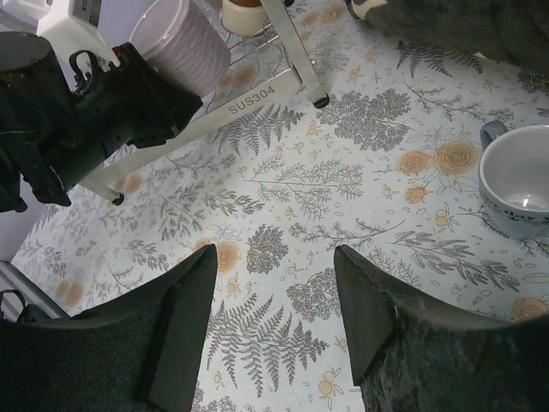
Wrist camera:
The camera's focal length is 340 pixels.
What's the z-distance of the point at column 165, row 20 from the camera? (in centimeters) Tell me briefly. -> 36.6 centimeters, roughly.
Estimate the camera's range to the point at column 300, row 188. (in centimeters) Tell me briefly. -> Roughly 41.8 centimeters.
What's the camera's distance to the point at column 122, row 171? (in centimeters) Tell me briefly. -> 51.5 centimeters, roughly.
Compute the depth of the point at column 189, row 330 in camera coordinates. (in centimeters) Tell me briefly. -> Approximately 10.4 centimeters.
